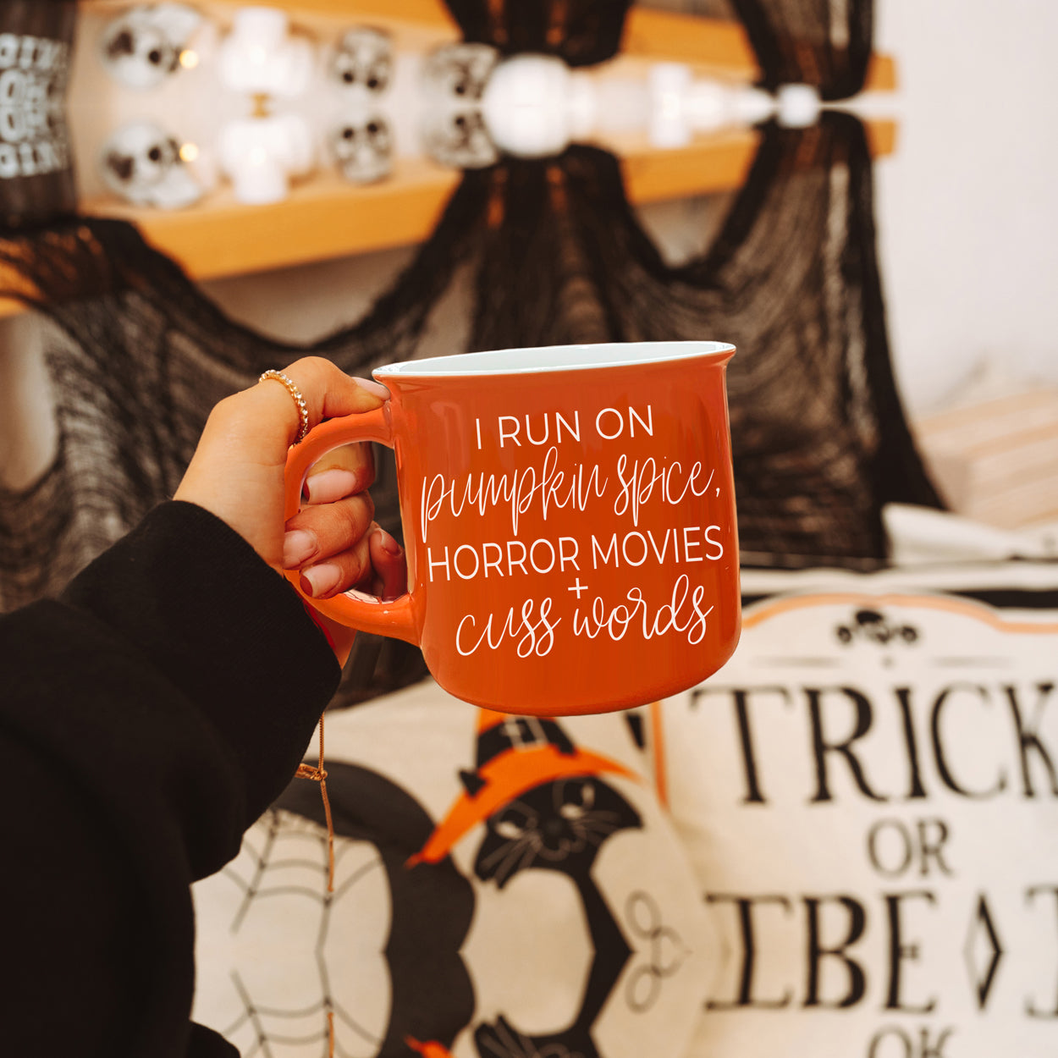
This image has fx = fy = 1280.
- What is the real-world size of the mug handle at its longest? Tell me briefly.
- around 5.9 cm
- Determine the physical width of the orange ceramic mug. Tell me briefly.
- It measures about 11.3 cm.
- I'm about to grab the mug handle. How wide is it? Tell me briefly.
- My estimate is 3.5 cm.
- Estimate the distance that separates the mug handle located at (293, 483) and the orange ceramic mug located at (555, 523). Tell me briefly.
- About 8.3 cm.
